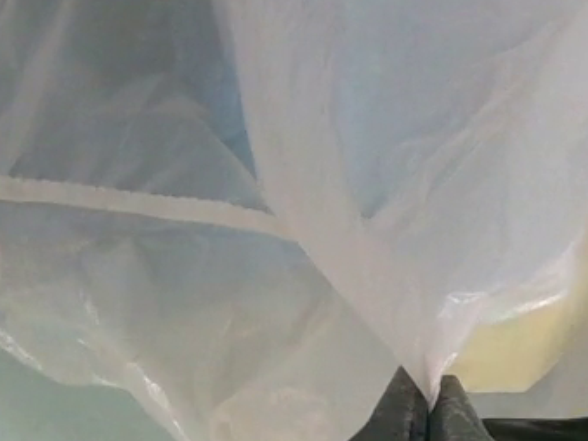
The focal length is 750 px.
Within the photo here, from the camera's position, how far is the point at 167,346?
365 millimetres

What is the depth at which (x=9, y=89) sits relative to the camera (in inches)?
16.59

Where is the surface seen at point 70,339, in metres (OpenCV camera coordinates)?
(-0.103, 0.057, 0.372)

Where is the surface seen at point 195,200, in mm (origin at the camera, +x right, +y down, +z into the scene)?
(-48, -9, 396)

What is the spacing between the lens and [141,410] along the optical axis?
14.16 inches

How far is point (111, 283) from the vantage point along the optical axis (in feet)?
1.25

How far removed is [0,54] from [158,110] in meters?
0.09

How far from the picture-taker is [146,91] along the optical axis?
42.2 cm

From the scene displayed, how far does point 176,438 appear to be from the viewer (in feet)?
1.16

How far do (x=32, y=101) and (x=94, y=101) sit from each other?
1.17 inches

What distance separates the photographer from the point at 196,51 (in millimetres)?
432

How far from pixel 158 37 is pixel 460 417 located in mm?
364

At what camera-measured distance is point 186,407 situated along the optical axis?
0.35 meters

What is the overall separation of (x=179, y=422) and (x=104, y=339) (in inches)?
2.13

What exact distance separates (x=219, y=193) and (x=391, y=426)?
297 mm

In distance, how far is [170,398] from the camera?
13.97 inches

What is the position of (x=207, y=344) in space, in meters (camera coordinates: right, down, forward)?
(-0.040, 0.060, 0.365)
